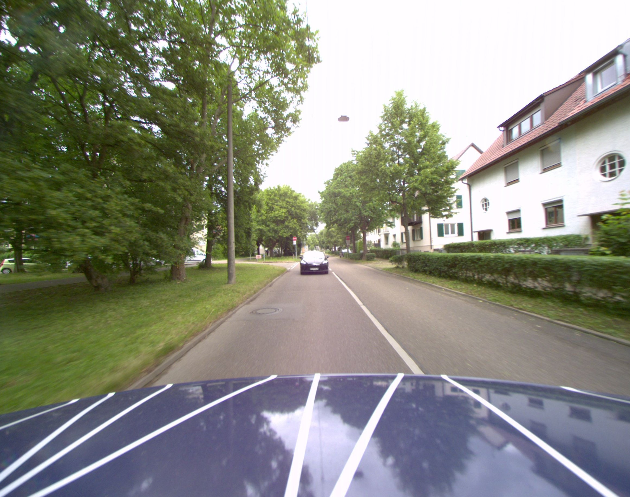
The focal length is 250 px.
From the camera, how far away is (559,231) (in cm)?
1169

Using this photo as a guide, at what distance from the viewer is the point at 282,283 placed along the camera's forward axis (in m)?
12.6

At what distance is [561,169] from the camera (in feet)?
38.0

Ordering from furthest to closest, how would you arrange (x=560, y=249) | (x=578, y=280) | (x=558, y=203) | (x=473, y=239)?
1. (x=473, y=239)
2. (x=558, y=203)
3. (x=560, y=249)
4. (x=578, y=280)

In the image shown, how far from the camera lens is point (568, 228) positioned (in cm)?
1128

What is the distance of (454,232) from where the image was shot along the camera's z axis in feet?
93.4

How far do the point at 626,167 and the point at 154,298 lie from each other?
17.9 m

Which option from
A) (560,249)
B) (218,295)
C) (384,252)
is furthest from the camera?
(384,252)

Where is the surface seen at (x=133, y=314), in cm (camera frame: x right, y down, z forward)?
(-491, 177, 670)

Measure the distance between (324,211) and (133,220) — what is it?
20577 mm

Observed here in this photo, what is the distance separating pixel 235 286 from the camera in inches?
427

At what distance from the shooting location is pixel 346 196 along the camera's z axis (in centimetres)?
2320

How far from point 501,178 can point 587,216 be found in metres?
5.70

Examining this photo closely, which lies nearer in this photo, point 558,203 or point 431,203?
point 558,203

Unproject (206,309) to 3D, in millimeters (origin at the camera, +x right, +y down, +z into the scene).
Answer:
(-2978, 1669, 6793)

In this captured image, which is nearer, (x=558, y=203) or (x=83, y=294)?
(x=83, y=294)

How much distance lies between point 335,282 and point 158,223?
8.49m

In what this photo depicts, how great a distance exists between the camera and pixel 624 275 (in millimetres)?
4110

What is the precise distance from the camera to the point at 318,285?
39.0 feet

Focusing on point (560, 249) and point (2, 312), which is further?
point (560, 249)

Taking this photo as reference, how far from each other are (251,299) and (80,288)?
9.64 meters

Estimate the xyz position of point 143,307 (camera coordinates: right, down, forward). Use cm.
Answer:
(-513, 175, 742)

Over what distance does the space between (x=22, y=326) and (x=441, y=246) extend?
89.1 feet
